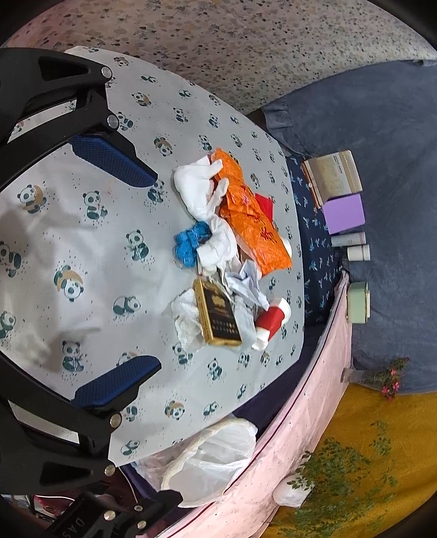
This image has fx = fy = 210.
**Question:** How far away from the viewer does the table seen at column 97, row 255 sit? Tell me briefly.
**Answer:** Approximately 197 mm.

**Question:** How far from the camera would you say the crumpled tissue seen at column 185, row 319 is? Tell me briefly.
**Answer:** Its depth is about 265 mm.

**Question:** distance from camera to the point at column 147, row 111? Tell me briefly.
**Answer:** It's roughly 239 mm from the lens.

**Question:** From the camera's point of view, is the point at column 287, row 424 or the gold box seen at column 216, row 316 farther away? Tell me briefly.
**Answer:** The point at column 287, row 424, by depth.

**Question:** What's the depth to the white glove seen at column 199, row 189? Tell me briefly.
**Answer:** The camera is 276 mm from the white glove seen at column 199, row 189.

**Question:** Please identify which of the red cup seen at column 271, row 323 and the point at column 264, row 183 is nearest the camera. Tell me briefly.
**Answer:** The red cup seen at column 271, row 323 is closer to the camera.

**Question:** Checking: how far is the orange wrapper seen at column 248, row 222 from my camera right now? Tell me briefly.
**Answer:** 311 mm from the camera.

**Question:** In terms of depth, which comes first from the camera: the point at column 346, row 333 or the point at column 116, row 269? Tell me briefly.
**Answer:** That would be the point at column 116, row 269.

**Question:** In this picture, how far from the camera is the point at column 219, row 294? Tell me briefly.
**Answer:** Approximately 295 mm.

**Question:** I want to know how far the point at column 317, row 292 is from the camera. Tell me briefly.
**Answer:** Approximately 792 mm.

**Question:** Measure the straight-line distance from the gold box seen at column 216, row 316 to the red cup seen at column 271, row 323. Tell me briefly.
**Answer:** Approximately 133 mm.

